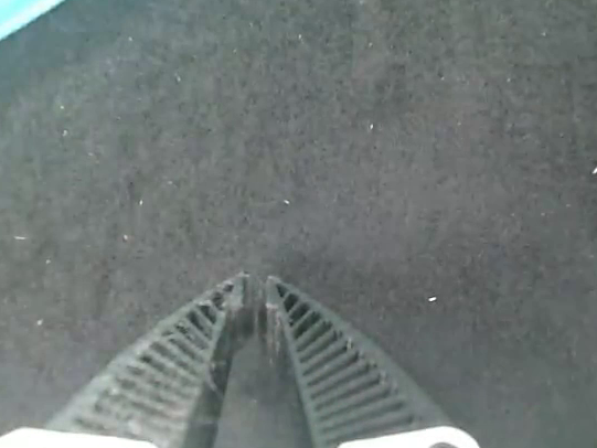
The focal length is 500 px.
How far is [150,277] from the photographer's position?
147mm

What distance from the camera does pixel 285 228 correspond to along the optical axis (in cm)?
14.8

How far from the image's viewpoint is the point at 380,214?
0.485 feet

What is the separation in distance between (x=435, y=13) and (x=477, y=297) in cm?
8.5

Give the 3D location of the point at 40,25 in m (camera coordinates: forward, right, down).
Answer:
(0.152, -0.079, -0.061)

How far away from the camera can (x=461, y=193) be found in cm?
14.8

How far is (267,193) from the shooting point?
5.86 inches

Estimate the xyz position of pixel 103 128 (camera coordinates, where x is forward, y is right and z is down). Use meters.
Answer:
(0.150, -0.059, -0.029)

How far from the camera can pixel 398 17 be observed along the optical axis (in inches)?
5.99

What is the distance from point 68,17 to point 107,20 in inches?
0.47

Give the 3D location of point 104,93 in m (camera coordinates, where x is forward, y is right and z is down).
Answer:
(0.151, -0.059, -0.040)

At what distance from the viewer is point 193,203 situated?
149 millimetres

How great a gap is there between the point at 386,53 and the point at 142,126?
7.7 centimetres

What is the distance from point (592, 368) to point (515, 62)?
0.09 metres

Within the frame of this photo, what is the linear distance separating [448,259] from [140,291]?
0.298ft

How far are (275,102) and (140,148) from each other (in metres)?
0.04

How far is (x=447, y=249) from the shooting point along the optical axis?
147mm

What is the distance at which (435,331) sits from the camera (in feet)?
0.48
